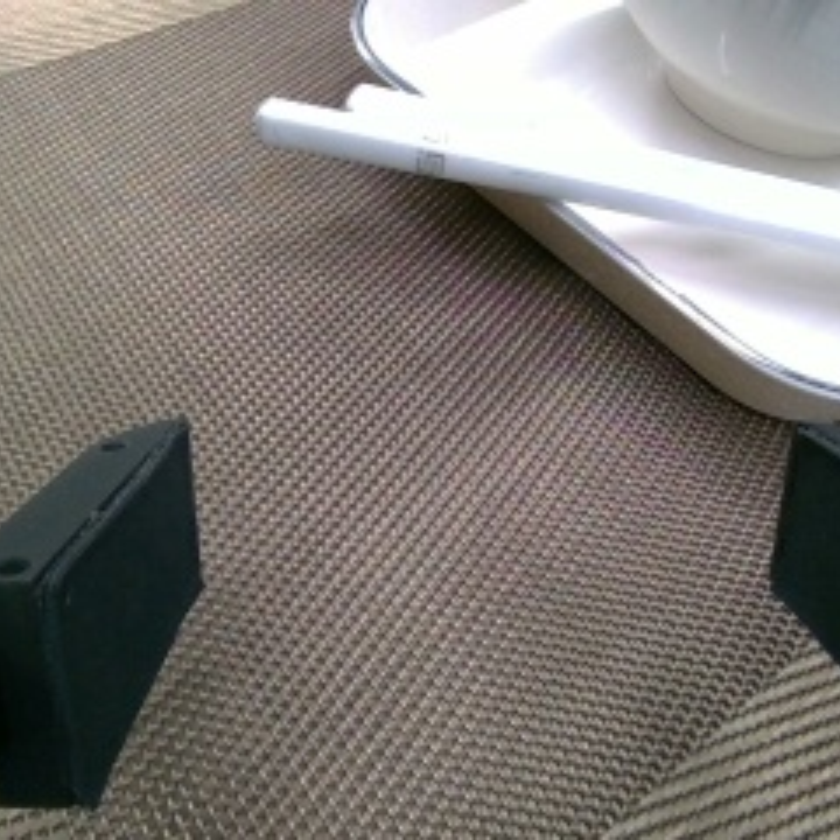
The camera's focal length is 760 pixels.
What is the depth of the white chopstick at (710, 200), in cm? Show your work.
Actual size ≈ 1.1 cm
Opposite edges: (706, 224), (718, 165)
Size in the image = sqrt((718 - 706)^2 + (224 - 165)^2) = 60 px
Distance from the camera = focal length * actual size / size in the image = 760 * 1.1 / 60 = 13.9 cm
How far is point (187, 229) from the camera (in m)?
0.160
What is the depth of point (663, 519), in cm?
13.1
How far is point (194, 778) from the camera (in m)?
0.103
